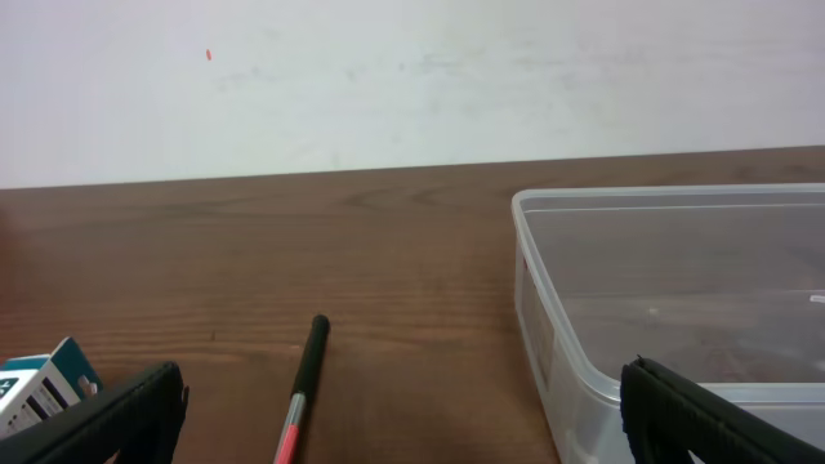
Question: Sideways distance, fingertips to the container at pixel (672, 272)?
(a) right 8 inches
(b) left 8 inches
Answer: a

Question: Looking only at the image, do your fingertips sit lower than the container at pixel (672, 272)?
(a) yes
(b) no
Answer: a

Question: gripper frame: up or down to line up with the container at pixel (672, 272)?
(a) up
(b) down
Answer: b

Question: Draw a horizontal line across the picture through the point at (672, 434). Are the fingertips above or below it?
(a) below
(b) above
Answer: b

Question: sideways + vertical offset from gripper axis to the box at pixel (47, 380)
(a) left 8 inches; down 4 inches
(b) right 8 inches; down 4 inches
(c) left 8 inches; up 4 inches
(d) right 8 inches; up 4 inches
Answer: a

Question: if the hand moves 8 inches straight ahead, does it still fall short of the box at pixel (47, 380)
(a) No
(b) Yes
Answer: a

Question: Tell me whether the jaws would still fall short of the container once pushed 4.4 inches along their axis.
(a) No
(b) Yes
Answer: b

